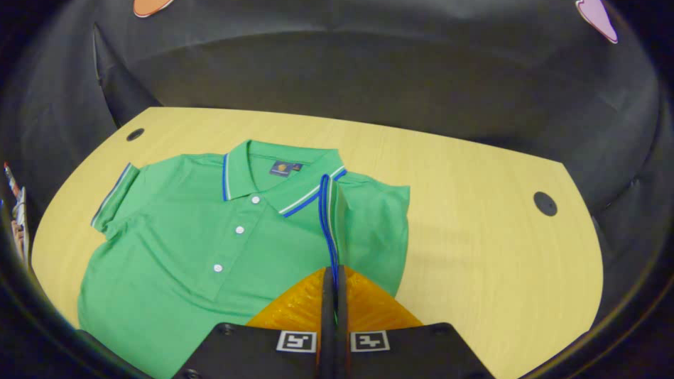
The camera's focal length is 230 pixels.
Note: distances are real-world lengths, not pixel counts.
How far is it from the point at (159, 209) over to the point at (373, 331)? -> Approx. 12.0 inches.
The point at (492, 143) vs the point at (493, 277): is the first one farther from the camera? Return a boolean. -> True
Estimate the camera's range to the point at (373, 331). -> Approx. 3.0 inches.
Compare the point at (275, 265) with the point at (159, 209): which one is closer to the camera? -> The point at (275, 265).
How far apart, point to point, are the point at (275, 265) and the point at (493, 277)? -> Approx. 9.1 inches.
